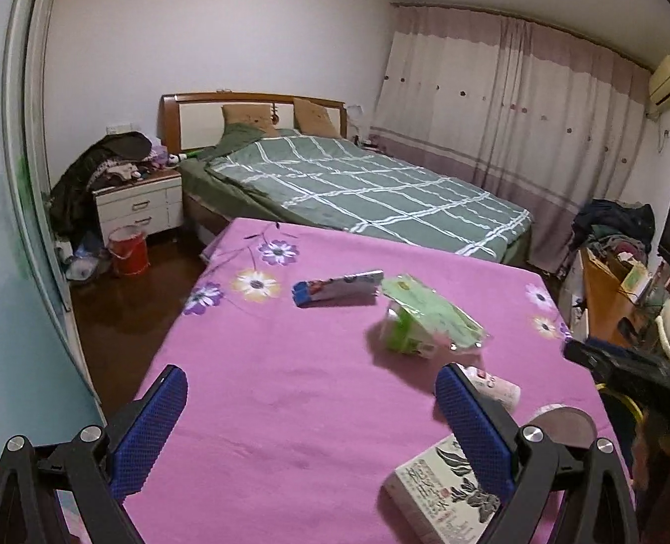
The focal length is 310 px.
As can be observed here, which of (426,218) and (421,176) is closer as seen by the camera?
(426,218)

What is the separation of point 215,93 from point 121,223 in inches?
48.83

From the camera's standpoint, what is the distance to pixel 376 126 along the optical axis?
3.526m

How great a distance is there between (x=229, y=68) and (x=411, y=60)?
7.103 ft

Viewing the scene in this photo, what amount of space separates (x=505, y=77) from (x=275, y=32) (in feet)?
7.532

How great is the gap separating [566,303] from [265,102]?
9.068 feet

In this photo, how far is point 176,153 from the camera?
6.339 feet

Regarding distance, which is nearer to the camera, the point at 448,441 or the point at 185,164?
the point at 448,441

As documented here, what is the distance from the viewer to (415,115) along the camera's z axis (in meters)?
3.168

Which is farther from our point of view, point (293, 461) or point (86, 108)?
point (86, 108)

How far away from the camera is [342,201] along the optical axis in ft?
4.490

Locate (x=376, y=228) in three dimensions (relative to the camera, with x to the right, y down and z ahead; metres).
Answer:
(0.157, -0.164, 1.142)

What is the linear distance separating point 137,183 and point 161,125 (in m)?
0.616

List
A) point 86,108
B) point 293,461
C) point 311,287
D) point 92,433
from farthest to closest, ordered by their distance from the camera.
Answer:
point 86,108 > point 311,287 > point 293,461 > point 92,433

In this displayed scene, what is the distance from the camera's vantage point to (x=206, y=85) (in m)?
1.928

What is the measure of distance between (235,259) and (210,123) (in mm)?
2099

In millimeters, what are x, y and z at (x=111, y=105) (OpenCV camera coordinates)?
(-1496, -1184, 1462)

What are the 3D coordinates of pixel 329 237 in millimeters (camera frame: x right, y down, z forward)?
(-9, -63, 556)

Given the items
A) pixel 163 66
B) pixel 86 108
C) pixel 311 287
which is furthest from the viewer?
pixel 163 66

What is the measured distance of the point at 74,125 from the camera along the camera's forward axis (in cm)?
131.6

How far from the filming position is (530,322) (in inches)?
17.98

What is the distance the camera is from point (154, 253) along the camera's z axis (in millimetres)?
1831

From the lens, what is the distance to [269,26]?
78.73 inches
